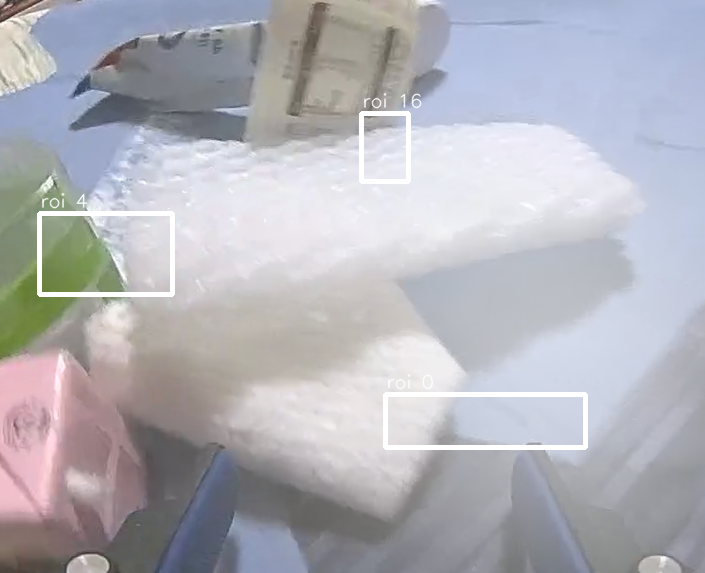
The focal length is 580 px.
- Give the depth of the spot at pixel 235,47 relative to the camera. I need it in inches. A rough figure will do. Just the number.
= 9
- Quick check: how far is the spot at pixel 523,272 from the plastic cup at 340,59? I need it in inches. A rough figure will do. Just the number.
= 4
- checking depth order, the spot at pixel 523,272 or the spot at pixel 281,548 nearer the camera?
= spot at pixel 281,548
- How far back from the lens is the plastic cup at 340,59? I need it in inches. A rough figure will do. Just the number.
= 7
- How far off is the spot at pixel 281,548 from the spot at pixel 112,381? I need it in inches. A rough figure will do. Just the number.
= 2
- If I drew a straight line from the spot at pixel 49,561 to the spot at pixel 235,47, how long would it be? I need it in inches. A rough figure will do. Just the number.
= 8
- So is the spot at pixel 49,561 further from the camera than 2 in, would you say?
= yes
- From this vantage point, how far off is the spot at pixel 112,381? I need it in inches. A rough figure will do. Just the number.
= 5
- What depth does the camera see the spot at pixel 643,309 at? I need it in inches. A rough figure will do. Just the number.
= 6
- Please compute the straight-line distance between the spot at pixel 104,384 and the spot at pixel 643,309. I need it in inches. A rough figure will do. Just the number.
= 6
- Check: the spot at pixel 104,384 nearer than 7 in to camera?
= yes
